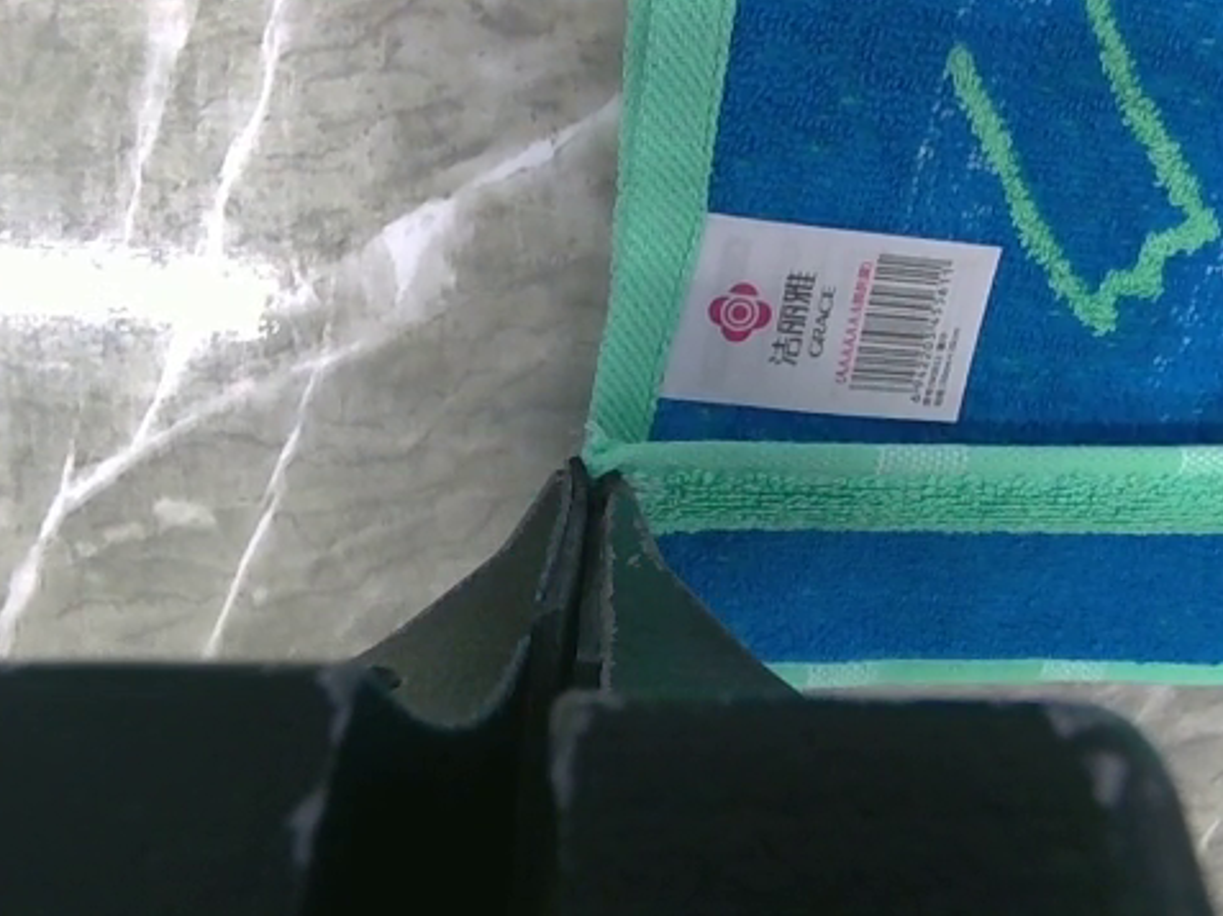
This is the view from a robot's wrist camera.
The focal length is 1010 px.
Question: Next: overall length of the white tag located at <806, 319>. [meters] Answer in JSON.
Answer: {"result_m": 0.050}

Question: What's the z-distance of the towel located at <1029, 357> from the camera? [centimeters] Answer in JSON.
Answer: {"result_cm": 17.1}

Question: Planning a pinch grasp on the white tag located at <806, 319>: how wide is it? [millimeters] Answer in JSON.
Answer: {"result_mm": 31}

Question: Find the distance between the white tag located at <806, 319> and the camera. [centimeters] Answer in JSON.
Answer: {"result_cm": 16.4}

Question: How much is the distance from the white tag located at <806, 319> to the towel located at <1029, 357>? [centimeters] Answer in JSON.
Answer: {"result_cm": 4.0}

